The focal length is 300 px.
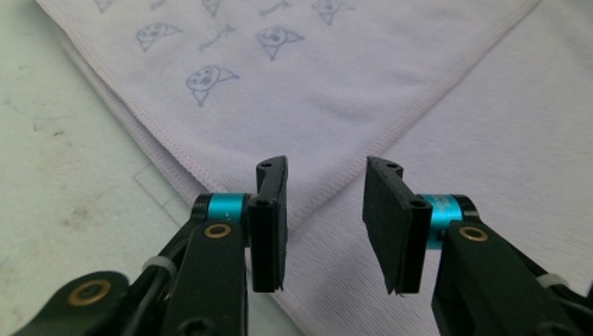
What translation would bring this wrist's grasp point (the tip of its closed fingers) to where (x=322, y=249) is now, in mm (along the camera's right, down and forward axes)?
(2, 28, 19)

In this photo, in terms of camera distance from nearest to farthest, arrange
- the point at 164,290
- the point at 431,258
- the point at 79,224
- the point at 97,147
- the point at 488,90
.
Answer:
1. the point at 164,290
2. the point at 431,258
3. the point at 79,224
4. the point at 97,147
5. the point at 488,90

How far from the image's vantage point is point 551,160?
0.160m

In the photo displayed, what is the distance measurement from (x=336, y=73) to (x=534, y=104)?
0.120 meters

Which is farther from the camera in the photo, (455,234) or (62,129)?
(62,129)

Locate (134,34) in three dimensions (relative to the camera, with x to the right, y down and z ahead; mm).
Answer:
(-111, -91, 206)

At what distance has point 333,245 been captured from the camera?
134 millimetres

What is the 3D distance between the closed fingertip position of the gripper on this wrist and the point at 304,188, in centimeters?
3.5

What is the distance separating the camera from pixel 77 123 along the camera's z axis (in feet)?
0.542

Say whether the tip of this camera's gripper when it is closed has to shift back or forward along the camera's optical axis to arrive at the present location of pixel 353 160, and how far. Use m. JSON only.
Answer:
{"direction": "forward", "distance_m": 0.043}

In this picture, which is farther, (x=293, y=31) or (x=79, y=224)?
(x=293, y=31)

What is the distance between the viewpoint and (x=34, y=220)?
13.7 cm

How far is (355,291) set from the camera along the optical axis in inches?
4.87

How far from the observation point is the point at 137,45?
0.200m

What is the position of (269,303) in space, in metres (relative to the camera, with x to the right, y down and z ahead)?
(-0.011, 0.054, 0.121)

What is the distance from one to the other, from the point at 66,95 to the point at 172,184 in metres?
0.094

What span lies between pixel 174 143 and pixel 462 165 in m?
0.151

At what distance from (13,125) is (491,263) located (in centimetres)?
22.3

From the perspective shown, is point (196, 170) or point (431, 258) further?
point (196, 170)

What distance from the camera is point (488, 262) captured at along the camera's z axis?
0.060m

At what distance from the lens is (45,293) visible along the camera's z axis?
121 millimetres

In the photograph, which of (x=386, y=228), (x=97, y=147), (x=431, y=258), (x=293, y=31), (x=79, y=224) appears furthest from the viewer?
(x=293, y=31)

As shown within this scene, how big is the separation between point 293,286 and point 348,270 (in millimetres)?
24

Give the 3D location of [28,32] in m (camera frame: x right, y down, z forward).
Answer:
(-0.182, -0.092, 0.204)

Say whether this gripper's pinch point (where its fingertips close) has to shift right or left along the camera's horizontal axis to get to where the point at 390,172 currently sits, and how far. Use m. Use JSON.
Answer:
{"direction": "right", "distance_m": 0.019}

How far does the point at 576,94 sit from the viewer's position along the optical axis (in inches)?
7.29

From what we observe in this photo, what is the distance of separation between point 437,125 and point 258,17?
0.145m
